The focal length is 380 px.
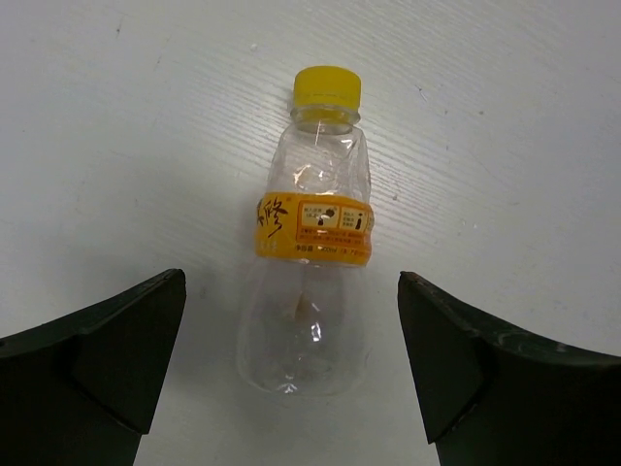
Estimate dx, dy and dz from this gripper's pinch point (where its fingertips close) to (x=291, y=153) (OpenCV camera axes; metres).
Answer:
(0.000, -0.055, 0.025)

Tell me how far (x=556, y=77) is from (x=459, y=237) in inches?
4.11

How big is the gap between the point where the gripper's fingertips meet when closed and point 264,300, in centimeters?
6.2

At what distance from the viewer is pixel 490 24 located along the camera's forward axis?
0.680ft

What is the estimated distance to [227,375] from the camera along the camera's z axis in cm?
22.0

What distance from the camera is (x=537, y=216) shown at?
22.0 centimetres

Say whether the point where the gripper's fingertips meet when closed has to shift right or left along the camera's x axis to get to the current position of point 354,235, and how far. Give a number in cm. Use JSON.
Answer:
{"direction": "right", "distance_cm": 2.7}

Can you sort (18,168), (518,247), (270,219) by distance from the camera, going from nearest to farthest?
(270,219) < (18,168) < (518,247)

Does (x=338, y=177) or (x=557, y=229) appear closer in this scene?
(x=338, y=177)

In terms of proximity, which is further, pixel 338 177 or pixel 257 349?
pixel 257 349

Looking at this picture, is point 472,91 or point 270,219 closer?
point 270,219

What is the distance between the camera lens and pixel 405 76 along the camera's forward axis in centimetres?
20.8

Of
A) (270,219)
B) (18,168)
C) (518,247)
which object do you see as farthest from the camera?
(518,247)

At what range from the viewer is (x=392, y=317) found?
0.222 meters

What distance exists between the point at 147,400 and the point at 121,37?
0.593ft

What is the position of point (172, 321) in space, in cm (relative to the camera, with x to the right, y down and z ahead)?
(-4.7, 3.1, 13.7)

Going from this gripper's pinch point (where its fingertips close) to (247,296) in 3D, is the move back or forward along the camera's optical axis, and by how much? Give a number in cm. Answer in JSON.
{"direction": "forward", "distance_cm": 6.5}

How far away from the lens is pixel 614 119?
0.217 m

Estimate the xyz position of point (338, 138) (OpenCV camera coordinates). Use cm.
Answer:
(1.6, -4.6, 17.8)

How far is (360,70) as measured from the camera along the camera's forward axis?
20.6cm

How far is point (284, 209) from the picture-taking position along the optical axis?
0.526 ft

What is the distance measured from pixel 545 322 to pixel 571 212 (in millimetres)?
68

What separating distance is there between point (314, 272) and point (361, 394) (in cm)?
8.1

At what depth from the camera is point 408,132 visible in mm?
211

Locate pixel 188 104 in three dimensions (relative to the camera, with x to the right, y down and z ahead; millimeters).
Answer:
(-61, -71, 203)

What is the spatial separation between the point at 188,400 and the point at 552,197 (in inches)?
9.55
